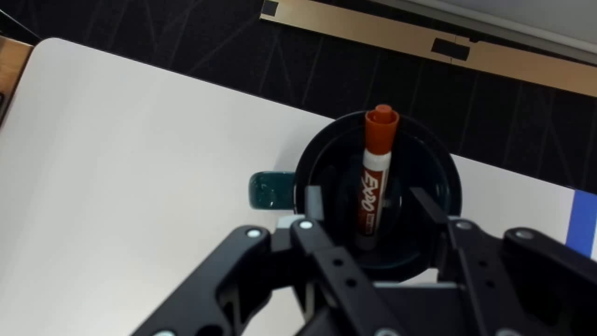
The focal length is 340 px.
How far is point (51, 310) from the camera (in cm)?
27.8
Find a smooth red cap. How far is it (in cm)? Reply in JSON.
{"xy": [382, 118], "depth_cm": 19.6}
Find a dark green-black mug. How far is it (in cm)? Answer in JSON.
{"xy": [330, 162], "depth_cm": 22.7}
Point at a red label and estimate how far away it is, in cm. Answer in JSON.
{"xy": [370, 203], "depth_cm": 23.2}
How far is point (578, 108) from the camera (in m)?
1.103
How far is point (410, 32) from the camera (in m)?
1.121
